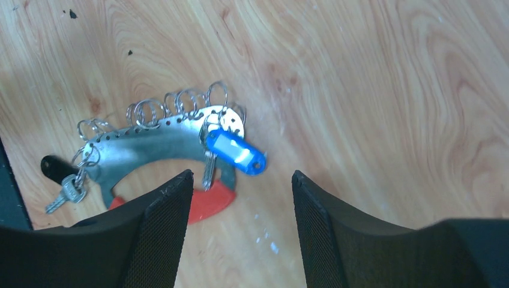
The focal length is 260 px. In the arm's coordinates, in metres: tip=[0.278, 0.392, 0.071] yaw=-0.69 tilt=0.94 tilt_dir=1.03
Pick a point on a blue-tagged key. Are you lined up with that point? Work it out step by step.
Blue-tagged key: at (239, 154)
Going straight down, the gripper lands at: (256, 172)
Gap right in the image ≈ -0.012 m
Gap up in the image ≈ 0.013 m
Image right, in the arm's axes = (cos(yaw), sin(yaw)) = (cos(-0.69), sin(-0.69)) = (0.771, -0.637)
Image up, in the arm's axes = (-sin(yaw), cos(yaw)) = (0.637, 0.771)
Move = gap right · image right + gap up · image up = -0.012 · (0.771, -0.637) + 0.013 · (0.637, 0.771) = (-0.001, 0.018) m
New position = tip + move = (0.278, 0.392) + (-0.001, 0.018) = (0.277, 0.410) m
Length of the move = √((-0.001)² + 0.018²) = 0.018 m
Lined up (within 0.02 m)? 0.018 < 0.02, so yes
